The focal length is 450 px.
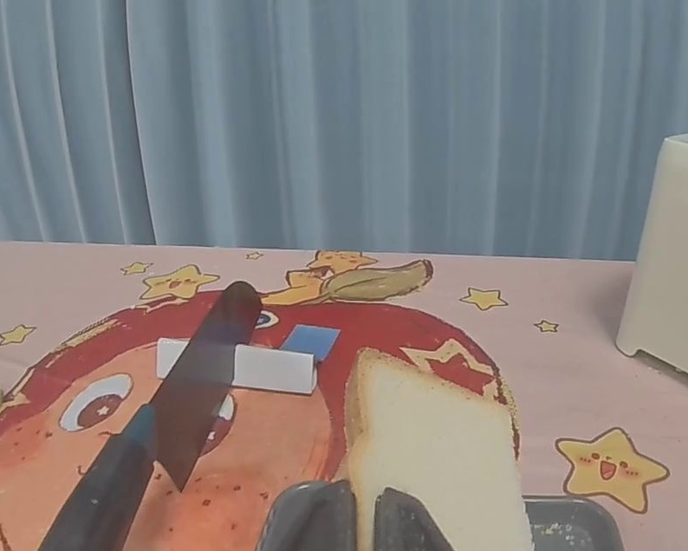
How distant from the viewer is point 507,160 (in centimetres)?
87.7

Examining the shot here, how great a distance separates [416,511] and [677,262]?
265 mm

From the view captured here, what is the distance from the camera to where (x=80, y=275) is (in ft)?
1.59

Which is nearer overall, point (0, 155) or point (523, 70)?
point (523, 70)

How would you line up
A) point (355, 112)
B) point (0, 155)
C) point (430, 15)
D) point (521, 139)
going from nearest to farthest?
point (430, 15), point (521, 139), point (355, 112), point (0, 155)

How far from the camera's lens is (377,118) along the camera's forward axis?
907 millimetres

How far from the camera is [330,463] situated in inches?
9.23

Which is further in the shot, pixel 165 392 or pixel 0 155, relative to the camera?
pixel 0 155

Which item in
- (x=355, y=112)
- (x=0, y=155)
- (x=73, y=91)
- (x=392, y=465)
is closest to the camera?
(x=392, y=465)

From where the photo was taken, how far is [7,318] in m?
0.40

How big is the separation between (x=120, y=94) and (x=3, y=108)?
51.9cm

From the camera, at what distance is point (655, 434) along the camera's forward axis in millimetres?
223

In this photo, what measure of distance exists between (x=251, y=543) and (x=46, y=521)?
4.45 inches

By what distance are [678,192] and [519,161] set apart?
686 millimetres

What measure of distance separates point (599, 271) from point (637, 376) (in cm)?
18.1

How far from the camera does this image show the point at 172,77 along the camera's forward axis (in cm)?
95.8

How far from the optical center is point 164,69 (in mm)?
946

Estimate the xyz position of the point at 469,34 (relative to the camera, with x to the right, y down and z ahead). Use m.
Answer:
(0.240, -0.471, 0.791)

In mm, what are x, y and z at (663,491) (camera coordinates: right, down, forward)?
(163, 113, 187)

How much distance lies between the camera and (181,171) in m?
1.05

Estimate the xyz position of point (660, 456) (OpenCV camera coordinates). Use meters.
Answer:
(0.176, 0.103, 0.208)

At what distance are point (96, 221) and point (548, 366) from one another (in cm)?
123.5

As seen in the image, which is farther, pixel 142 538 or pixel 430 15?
pixel 430 15
